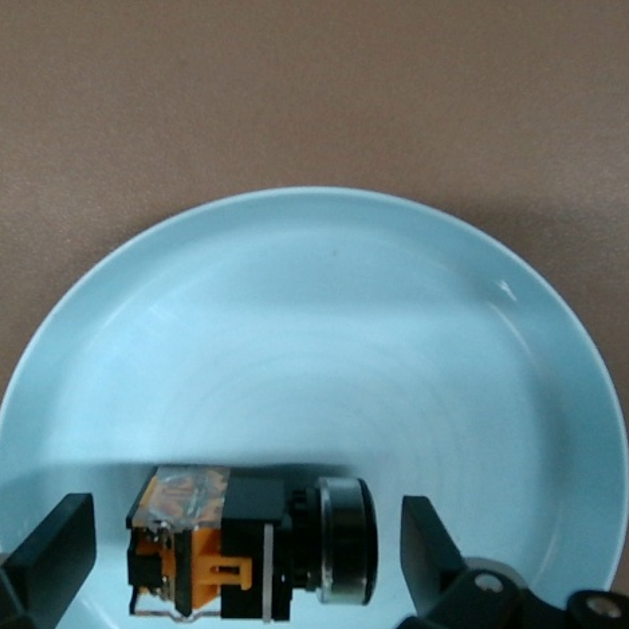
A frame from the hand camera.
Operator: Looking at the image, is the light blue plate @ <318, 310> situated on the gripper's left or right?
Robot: right
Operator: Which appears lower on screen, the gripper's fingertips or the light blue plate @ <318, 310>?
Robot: the gripper's fingertips
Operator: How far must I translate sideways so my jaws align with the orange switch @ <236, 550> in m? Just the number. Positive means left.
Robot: 0.001
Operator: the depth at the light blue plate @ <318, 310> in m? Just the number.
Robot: 0.152
